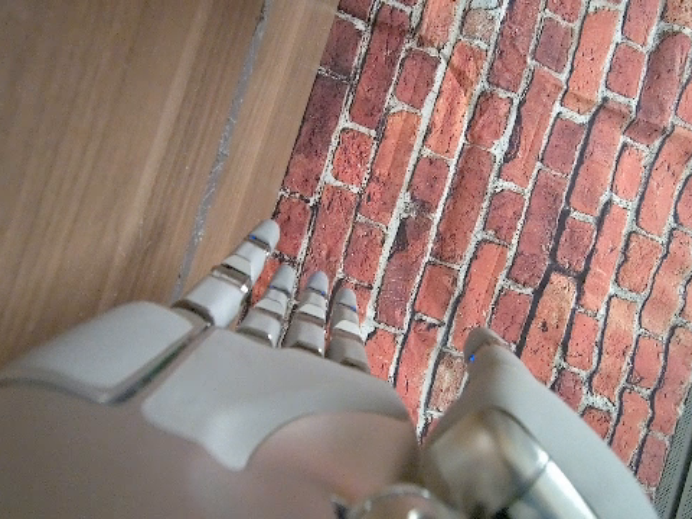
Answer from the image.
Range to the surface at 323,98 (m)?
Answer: 0.536 m
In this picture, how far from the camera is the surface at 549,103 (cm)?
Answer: 55.6 cm
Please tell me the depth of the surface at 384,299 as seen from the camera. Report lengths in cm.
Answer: 55.0 cm
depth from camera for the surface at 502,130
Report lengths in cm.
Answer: 55.5 cm
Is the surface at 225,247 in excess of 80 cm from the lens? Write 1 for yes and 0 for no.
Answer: 0
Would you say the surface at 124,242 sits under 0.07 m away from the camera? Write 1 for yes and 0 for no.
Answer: 0
